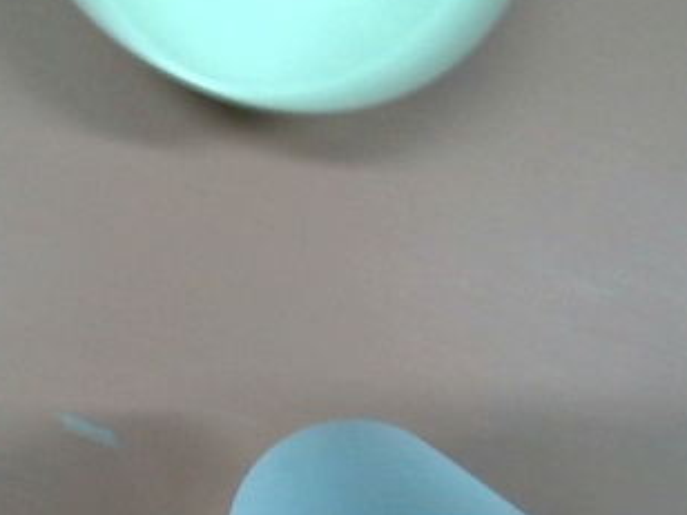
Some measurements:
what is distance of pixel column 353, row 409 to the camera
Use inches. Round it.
Estimated at 12 inches.
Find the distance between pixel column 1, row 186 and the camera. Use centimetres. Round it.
28 centimetres.
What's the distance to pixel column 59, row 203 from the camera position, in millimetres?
It's roughly 282 millimetres from the lens.
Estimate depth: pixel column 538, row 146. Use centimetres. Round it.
Roughly 32 centimetres from the viewpoint.
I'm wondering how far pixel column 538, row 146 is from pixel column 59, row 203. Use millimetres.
roughly 167 millimetres
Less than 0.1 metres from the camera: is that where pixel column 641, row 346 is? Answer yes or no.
no
